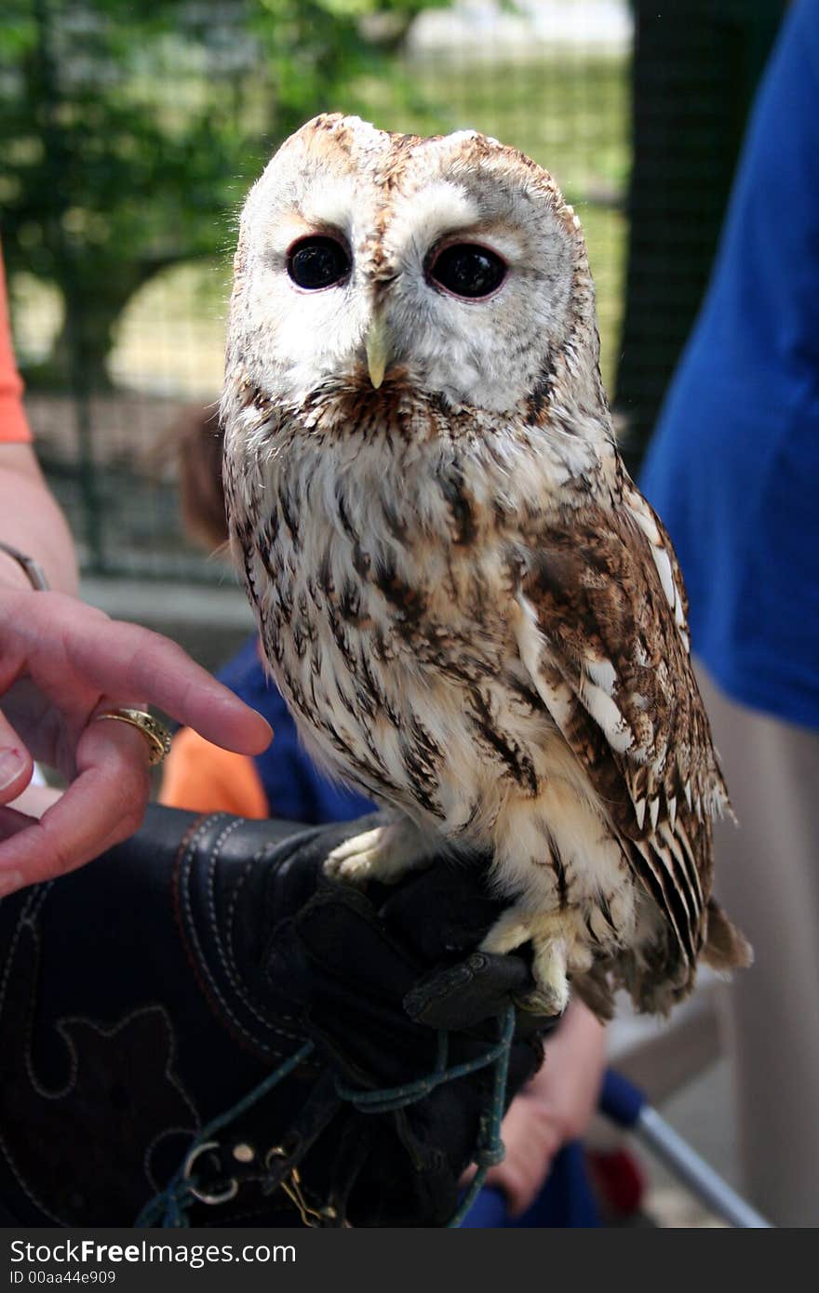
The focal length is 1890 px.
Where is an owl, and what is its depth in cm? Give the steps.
Location: (467, 553)
Edge pixels: (325, 120), (610, 1013)
Span in the image = √((610 - 325)² + (1013 - 120)²) = 937 px
Real span ≈ 36.0 cm
Depth = focal length · real span / span in the image = 1890 · 36.0 / 937 = 72.6 cm
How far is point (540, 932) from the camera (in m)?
0.811
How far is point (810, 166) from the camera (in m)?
1.068
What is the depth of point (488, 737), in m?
0.745
